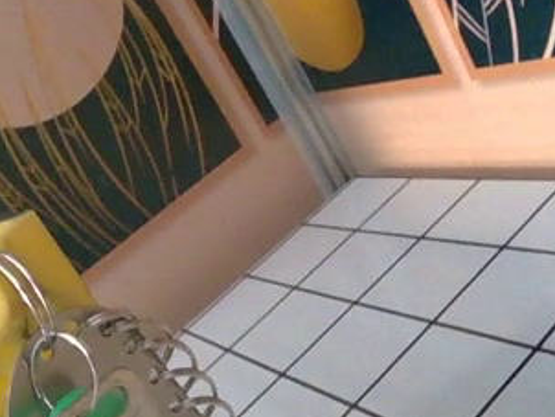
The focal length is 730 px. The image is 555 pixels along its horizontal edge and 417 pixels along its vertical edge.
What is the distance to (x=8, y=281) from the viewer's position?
0.473 ft

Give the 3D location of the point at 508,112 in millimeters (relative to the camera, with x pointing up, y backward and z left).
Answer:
(92, -729, -221)

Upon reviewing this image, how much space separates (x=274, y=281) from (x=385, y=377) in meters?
0.253

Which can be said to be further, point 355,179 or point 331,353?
point 355,179

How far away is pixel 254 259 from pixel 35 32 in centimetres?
38.2

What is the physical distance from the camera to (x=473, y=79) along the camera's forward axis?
73.7 cm

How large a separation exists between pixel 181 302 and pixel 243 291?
90 millimetres

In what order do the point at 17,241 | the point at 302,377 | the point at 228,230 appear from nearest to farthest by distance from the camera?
the point at 17,241 < the point at 302,377 < the point at 228,230

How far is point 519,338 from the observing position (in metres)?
0.547

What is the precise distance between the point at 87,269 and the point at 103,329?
0.699 m

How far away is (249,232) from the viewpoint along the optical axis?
0.929m

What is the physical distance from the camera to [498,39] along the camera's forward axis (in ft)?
2.246

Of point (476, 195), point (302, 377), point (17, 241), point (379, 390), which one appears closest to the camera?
point (17, 241)

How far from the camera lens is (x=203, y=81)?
2.931 ft

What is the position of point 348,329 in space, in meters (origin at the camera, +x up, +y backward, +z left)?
(-0.110, -0.663, -0.063)

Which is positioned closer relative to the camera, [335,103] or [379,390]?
[379,390]

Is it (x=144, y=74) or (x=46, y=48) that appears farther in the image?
(x=144, y=74)

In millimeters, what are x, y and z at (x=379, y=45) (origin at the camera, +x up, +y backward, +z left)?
(175, -800, -108)

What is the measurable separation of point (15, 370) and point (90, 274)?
0.694m

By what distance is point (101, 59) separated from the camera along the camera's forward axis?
82.4cm

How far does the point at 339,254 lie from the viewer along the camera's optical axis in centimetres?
79.6

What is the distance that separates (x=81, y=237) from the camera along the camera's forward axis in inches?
32.18

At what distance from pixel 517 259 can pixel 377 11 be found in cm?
30.2
